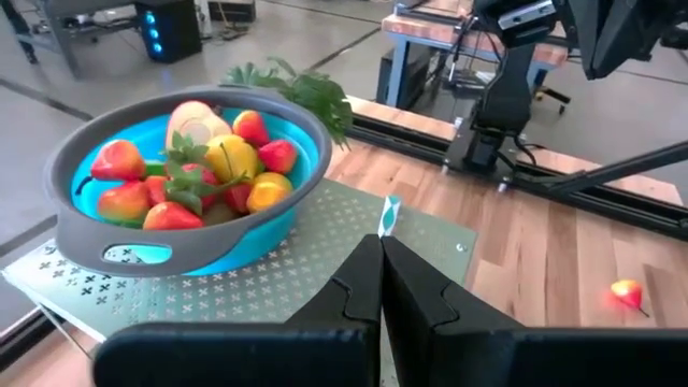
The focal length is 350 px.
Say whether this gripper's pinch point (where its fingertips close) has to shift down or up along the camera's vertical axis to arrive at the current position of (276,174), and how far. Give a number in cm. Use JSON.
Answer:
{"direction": "up", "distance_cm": 3.7}

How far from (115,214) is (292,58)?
11.698 feet

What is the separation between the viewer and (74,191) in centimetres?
23.7

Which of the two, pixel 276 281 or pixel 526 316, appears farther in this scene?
pixel 526 316

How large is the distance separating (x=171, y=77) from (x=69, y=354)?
3152 mm

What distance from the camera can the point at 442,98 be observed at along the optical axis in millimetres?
2612

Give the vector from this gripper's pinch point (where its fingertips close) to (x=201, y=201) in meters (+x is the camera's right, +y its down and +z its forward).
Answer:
(-0.110, -0.015, 0.131)

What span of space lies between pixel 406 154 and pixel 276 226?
1.575 feet

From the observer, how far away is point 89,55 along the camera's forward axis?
3.287m

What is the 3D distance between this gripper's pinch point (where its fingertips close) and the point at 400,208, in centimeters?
23.8

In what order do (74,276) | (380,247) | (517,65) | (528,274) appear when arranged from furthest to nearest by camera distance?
(517,65) → (528,274) → (74,276) → (380,247)

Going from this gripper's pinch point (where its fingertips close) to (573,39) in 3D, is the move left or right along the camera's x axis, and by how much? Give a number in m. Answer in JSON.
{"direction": "right", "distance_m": 0.152}

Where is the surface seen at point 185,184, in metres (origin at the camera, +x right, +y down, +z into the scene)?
(-0.107, -0.008, 0.230)

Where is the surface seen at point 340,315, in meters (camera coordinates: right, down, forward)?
(-0.001, 0.021, 0.061)

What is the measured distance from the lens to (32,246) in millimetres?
1520

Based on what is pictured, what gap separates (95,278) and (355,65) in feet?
11.271

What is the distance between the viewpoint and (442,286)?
0.236 feet

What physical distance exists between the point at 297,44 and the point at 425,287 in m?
4.172

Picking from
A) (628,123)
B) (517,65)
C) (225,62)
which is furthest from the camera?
(225,62)

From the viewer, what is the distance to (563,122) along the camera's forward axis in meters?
2.739

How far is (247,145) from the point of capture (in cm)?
29.1

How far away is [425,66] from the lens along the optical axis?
2362 mm

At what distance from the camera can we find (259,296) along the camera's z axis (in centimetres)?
26.0

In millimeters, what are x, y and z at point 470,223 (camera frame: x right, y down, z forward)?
(199, 43, 557)

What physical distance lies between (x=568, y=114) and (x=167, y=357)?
3.434 meters

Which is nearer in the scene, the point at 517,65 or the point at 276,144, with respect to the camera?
the point at 276,144
